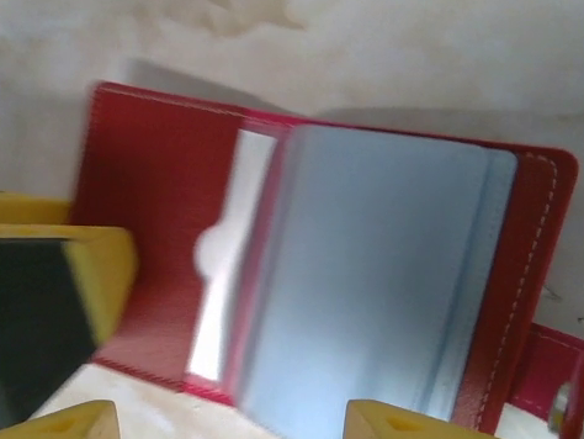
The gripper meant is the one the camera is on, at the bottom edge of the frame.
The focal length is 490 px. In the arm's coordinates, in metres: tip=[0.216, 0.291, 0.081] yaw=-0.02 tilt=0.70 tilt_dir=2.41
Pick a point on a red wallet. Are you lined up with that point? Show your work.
Red wallet: pixel (158, 152)
Spot straight below the gripper: (331, 360)
Gap right in the image: about -0.063 m
Gap up in the image: about 0.066 m
Image right, in the arm's axes = (cos(yaw), sin(yaw)) = (cos(-0.02), sin(-0.02)) = (1.000, -0.020)
Image up, in the arm's axes = (-sin(yaw), cos(yaw)) = (0.020, 1.000)
Move = gap right * image right + gap up * image up = -0.063 * (1.000, -0.020) + 0.066 * (0.020, 1.000) = (-0.062, 0.067) m
Target = tip + move = (0.216, 0.291) + (-0.062, 0.067) = (0.154, 0.358) m
Length of the move = sqrt((-0.062)^2 + 0.067^2) = 0.091 m
Lined up (within 0.02 m)? 0.091 >= 0.02, so no
